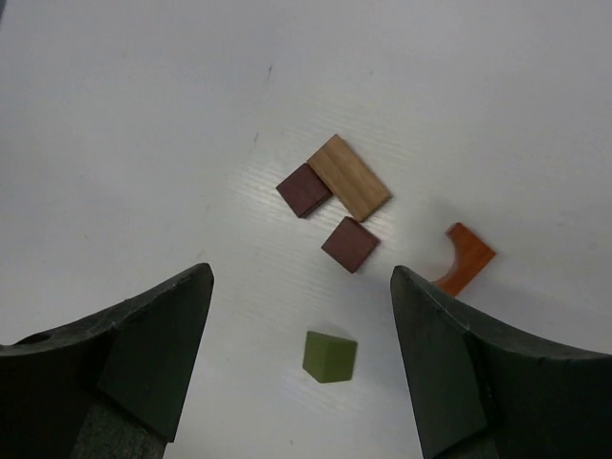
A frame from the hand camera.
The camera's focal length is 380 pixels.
Q1. Assuming the gripper stays put, which way should the tan block seen at 349,177 be moved to align with it? Answer left or right.
A1. left

Q2. Moving the orange arch toward the tan block seen at 349,177: is that a move to the left or to the right in this view?
A2. left

Q3. Based on the image, should the gripper go right or left to line up with the green block seen at 330,357?
A3. right

Q4. Will the fingertips go beyond the orange arch if the gripper is pushed forward 13 centimeters? Answer yes or no.
A4. yes

Q5. From the orange arch, is the tan block seen at 349,177 down or up in the frame?
A5. up

